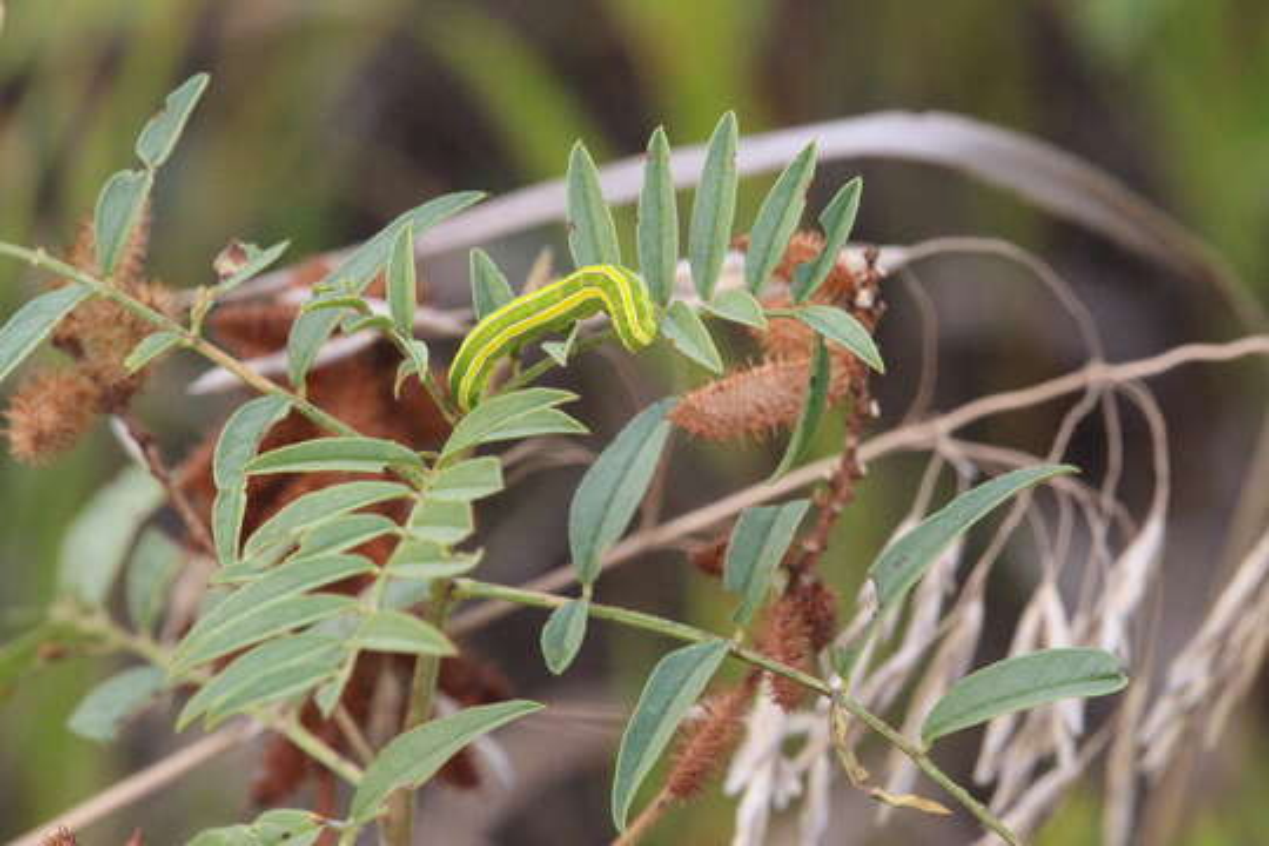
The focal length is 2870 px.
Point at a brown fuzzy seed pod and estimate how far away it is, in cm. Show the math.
Location: (757, 400)
Endpoints: (673, 421), (854, 372)
Span in the image = √((854 − 673)² + (421 − 372)²) = 188 px
Actual span ≈ 2.4 cm
Depth = focal length × actual span / span in the image = 2870 × 2.4 / 188 = 36.6 cm
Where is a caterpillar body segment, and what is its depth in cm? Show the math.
Location: (551, 320)
Endpoints: (450, 367), (645, 285)
Span in the image = √((645 − 450)² + (367 − 285)²) = 212 px
Actual span ≈ 2.5 cm
Depth = focal length × actual span / span in the image = 2870 × 2.5 / 212 = 33.8 cm
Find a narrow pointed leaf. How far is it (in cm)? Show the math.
Location: (1023, 687)
Endpoints: (927, 717), (1117, 661)
Span in the image = √((1117 − 927)² + (717 − 661)²) = 198 px
Actual span ≈ 2.4 cm
Depth = focal length × actual span / span in the image = 2870 × 2.4 / 198 = 34.8 cm
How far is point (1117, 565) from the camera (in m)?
0.46
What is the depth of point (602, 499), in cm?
36.2
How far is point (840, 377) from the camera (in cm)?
37.5
